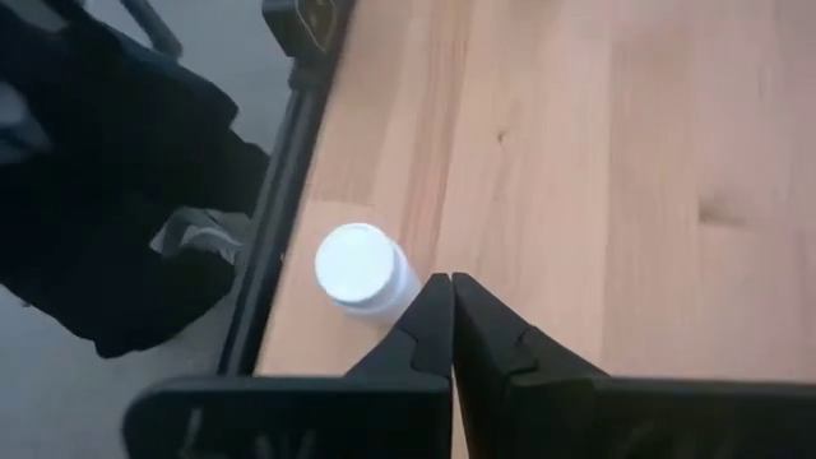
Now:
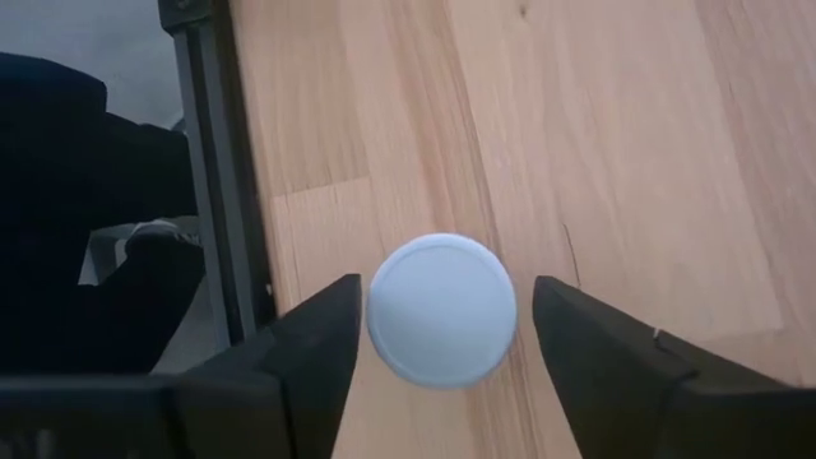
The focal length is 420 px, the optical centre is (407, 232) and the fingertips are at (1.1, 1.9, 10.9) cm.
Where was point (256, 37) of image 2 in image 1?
[339, 103]
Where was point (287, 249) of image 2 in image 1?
[303, 234]
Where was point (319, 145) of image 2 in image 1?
[347, 177]
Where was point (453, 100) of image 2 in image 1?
[438, 175]
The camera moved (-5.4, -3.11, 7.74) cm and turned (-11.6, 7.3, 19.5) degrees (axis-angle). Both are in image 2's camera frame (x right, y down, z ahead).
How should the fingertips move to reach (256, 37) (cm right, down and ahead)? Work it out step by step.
Same point in image 1: (339, 103)
Lens distortion: small
Corrected for the turn = (339, 103) rotated by (11.6, -7.3, -19.5) degrees = (215, 42)
Shift in x = 215 - 256 = -41 px
Pixels from centre = 215 - 407 = -192 px
Depth = (focal length × move right - pixels from centre × move ahead) / shift = (420 × (-5.4) - (-192) × 7.74) / (-41) = (-2268 - (-1486.08)) / (-41) = -781.92 / (-41) = 19.1 cm
Right of the camera = (x - centre x) × depth / focal length = (256 - 407) × 19.1 / 420 = -6.9 cm
Down from the camera = (y - centre y) × depth / focal length = (37 - 232) × 19.1 / 420 = -8.9 cm
From the fingertips = (right, down, depth) - fingertips = (-6.9, -8.9, 19.1) - (1.1, 1.9, 10.9) = (-8.0, -10.8, 8.2) cm
Between the fingers? no
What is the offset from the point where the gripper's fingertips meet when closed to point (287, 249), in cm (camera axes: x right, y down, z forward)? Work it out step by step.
Same point in image 1: (303, 234)
Lens distortion: small
Corrected for the turn = (303, 234) rotated by (11.6, -7.3, -19.5) degrees = (236, 194)
Shift in y = 194 - 249 = -55 px
Pixels from centre = 194 - 232 = -38 px
Depth = (focal length × move down - pixels from centre × move ahead) / shift = (420 × (-3.11) - (-38) × 7.74) / (-55) = (-1306.2 - (-294.12)) / (-55) = -1012.08 / (-55) = 18.4 cm
Right of the camera = (x - centre x) × depth / focal length = (287 - 407) × 18.4 / 420 = -5.3 cm
Down from the camera = (y - centre y) × depth / focal length = (249 - 232) × 18.4 / 420 = 0.7 cm
From the fingertips = (right, down, depth) - fingertips = (-5.3, 0.7, 18.4) - (1.1, 1.9, 10.9) = (-6.4, -1.2, 7.5) cm
Between the fingers? no
